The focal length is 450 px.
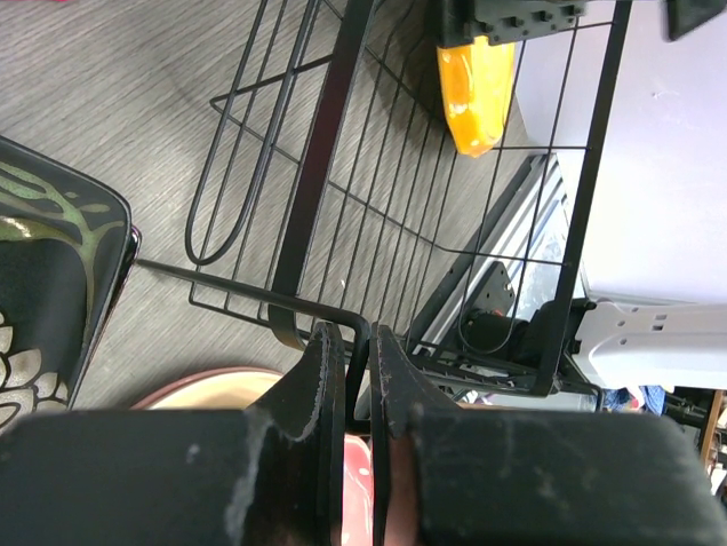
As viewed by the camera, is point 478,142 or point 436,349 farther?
point 436,349

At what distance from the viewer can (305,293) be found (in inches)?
13.91

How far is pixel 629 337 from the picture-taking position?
1.179ft

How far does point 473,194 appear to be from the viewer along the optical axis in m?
0.505

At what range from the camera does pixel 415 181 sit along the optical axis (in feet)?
1.406

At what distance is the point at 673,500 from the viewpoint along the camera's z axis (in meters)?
0.030

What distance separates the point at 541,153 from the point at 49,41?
1.899 ft

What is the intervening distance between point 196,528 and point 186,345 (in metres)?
0.284

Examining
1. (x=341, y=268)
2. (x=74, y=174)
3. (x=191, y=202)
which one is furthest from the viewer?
(x=341, y=268)

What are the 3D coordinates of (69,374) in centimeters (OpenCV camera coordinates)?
(-13.7, 4.7, 20.7)

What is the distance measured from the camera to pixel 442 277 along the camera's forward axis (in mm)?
482

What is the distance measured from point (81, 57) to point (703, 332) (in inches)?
16.98

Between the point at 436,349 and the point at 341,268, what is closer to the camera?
the point at 341,268

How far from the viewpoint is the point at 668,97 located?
511 millimetres

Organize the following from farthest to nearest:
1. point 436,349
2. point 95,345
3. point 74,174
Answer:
1. point 436,349
2. point 95,345
3. point 74,174

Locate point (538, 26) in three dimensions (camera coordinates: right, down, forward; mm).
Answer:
(108, -151, 274)

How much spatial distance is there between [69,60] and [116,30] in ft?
0.103

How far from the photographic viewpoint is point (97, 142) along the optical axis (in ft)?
0.801

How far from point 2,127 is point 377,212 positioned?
0.261 meters

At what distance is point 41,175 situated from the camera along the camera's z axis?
0.191 m

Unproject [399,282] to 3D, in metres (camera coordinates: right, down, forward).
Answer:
(0.035, 0.009, 0.431)

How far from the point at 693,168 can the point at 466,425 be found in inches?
26.37

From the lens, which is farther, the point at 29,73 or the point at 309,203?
the point at 29,73
